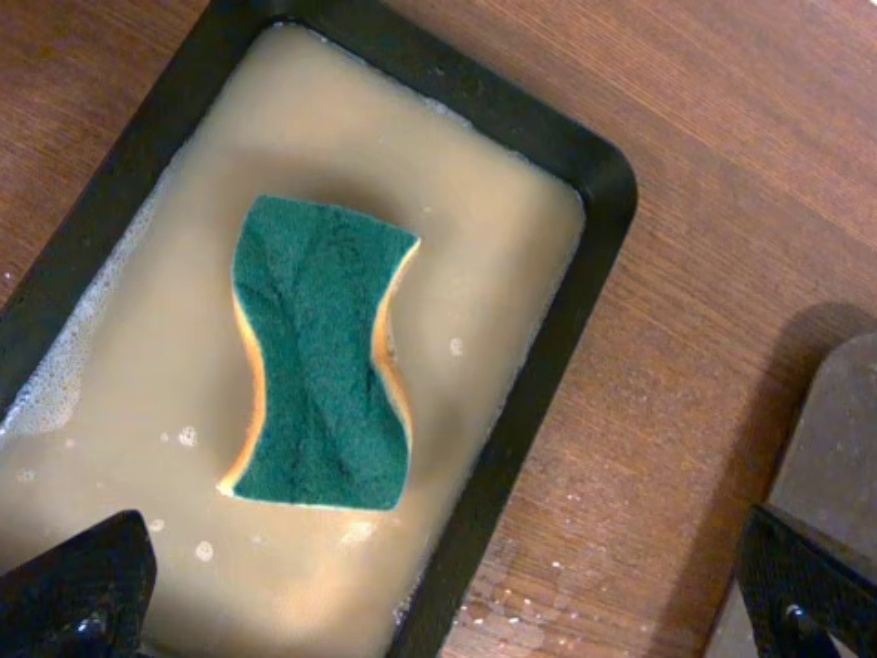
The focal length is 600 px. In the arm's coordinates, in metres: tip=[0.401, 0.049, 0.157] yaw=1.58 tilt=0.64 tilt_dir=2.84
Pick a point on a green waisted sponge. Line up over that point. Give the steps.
Green waisted sponge: at (320, 348)
Spot straight below the gripper: (365, 471)
Gap right in the image ≈ -0.019 m
Gap up in the image ≈ 0.046 m
Image right, in the arm's axes = (cos(yaw), sin(yaw)) = (cos(1.58), sin(1.58)) = (-0.009, 1.000)
Image up, in the arm's axes = (-sin(yaw), cos(yaw)) = (-1.000, -0.009)
Move = gap right × image right + gap up × image up = -0.019 × (-0.009, 1.000) + 0.046 × (-1.000, -0.009) = (-0.046, -0.019) m
New position = tip + move = (0.401, 0.049) + (-0.046, -0.019) = (0.355, 0.030) m
Distance to move = √((-0.046)² + (-0.019)²) = 0.050 m
Lined up before moving (within 0.02 m)? 0.050 ≥ 0.02, so no
